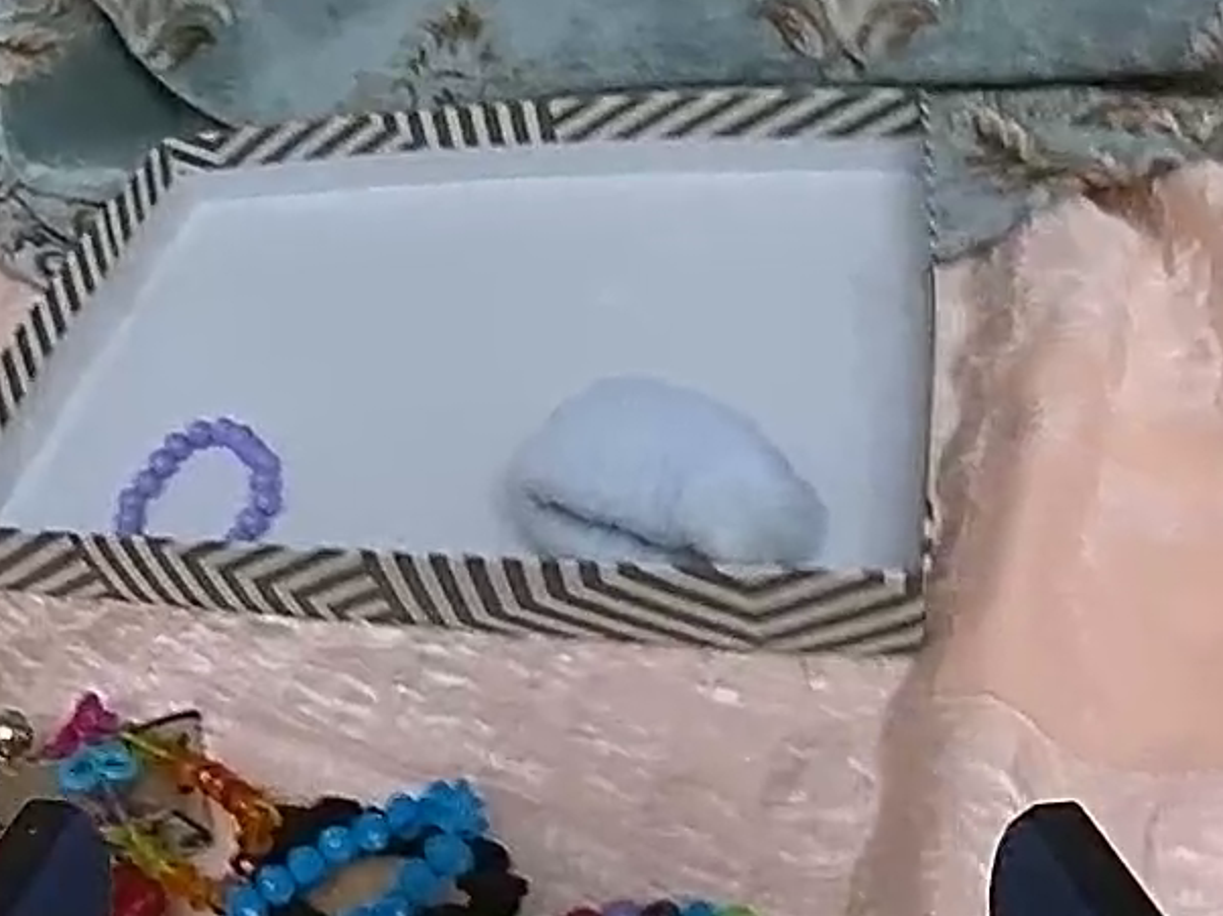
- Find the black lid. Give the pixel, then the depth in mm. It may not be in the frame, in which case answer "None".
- None
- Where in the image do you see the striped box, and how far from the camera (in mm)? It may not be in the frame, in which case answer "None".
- (x=403, y=600), 348 mm
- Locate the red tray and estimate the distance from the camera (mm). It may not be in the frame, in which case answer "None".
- None
